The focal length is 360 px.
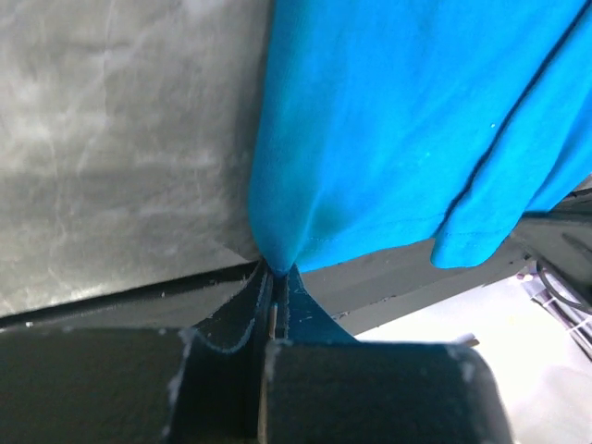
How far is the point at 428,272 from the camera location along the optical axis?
0.250m

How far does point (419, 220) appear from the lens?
0.559 feet

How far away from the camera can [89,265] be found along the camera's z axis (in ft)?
0.350

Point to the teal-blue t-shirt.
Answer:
[407, 129]

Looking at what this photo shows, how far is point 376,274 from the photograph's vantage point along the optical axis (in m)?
0.210

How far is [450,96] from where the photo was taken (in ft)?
0.393

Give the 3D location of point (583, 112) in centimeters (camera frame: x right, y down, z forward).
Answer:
(13.1, -5.1, 16.3)

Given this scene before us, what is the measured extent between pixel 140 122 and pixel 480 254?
0.186 metres

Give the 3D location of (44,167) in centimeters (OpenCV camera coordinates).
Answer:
(-5.5, -1.2, 7.8)

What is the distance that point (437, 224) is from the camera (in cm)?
18.0

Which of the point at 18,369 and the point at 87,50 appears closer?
the point at 18,369

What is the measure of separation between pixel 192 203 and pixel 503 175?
14.2 centimetres

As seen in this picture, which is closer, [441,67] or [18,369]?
[18,369]

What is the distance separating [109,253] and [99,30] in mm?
64

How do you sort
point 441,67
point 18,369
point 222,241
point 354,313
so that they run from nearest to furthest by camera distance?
point 18,369, point 441,67, point 222,241, point 354,313

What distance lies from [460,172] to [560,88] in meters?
0.047

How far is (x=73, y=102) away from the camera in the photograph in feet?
0.233

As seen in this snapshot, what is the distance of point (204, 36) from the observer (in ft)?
0.240
